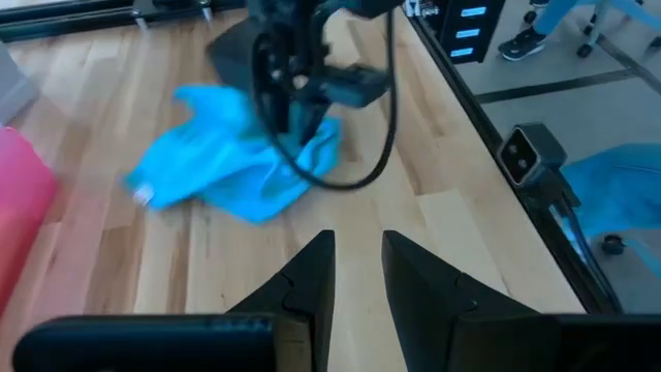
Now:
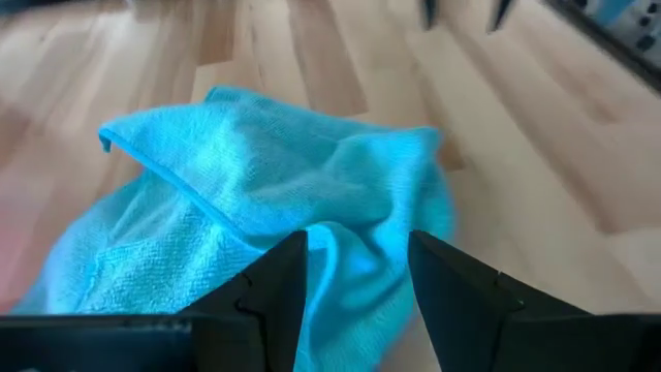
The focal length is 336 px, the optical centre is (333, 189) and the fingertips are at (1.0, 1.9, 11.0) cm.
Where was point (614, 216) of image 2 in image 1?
[424, 186]
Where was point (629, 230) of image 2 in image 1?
[429, 193]
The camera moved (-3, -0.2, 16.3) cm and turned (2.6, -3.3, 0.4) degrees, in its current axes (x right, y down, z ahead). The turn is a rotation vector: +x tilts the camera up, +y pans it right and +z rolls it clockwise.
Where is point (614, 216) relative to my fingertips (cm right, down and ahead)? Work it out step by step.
Same point in image 1: (424, 186)
Lens distortion: small
With the camera's turn undone = (424, 186) rotated by (-2.6, 3.3, -0.4) degrees = (445, 201)
Parallax in x = 445 − 614 = -169 px
Pixels from centre = 445 − 333 = 112 px
Depth = (focal length × move right − pixels from centre × move ahead) / parallax = (336 × (-3) − 112 × 16.3) / (-169) = (-1008 − 1825.6) / (-169) = -2833.6 / (-169) = 16.8 cm
Right of the camera ≈ 14.3 cm
Down from the camera ≈ 1.4 cm
From the fingertips = (right, down, depth) − fingertips = (14.3, 1.4, 16.8) − (1.0, 1.9, 11.0) = (13.3, -0.5, 5.8) cm
Between the fingers? no
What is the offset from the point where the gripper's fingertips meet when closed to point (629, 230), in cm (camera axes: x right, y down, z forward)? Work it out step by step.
Same point in image 1: (429, 193)
Lens distortion: small
With the camera's turn undone = (429, 193) rotated by (-2.6, 3.3, -0.4) degrees = (451, 208)
Parallax in x = 451 − 629 = -178 px
Pixels from centre = 451 − 333 = 118 px
Depth = (focal length × move right − pixels from centre × move ahead) / parallax = (336 × (-3) − 118 × 16.3) / (-178) = (-1008 − 1923.4) / (-178) = -2931.4 / (-178) = 16.5 cm
Right of the camera ≈ 14.8 cm
Down from the camera ≈ 2.1 cm
From the fingertips = (right, down, depth) − fingertips = (14.8, 2.1, 16.5) − (1.0, 1.9, 11.0) = (13.8, 0.2, 5.5) cm
Between the fingers? no
